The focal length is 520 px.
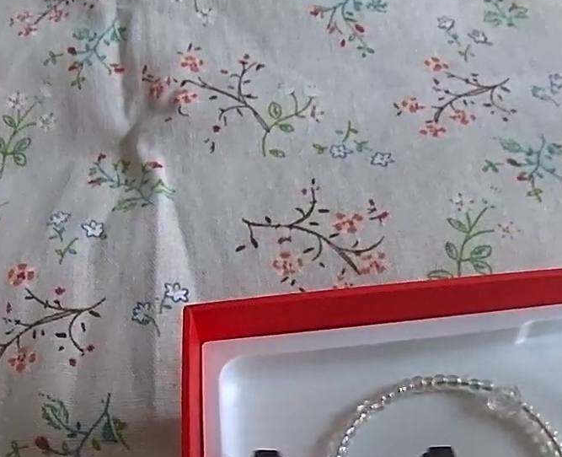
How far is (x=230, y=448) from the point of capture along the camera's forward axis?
5.69 inches

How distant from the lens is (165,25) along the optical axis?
29.7 cm

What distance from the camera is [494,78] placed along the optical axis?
11.30 inches

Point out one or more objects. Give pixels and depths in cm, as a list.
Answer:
- red jewelry box (323, 307): 15.7 cm

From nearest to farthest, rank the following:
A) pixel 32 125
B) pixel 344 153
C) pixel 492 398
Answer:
pixel 492 398 → pixel 344 153 → pixel 32 125

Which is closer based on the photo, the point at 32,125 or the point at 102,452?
the point at 102,452

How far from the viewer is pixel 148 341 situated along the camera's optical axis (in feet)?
0.68

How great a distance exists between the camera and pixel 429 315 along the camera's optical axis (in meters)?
0.16

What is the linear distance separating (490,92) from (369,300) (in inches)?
6.78

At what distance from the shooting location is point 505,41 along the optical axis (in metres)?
0.30

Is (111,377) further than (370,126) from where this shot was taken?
No

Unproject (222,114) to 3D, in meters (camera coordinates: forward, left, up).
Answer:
(0.274, 0.027, 0.051)

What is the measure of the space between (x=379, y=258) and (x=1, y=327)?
0.14m

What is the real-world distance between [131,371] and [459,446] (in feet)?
0.36

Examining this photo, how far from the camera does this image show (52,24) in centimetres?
30.7

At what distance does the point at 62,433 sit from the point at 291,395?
0.08 metres

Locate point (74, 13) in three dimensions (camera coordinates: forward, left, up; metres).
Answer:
(0.309, 0.114, 0.118)

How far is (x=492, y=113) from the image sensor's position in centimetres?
27.7
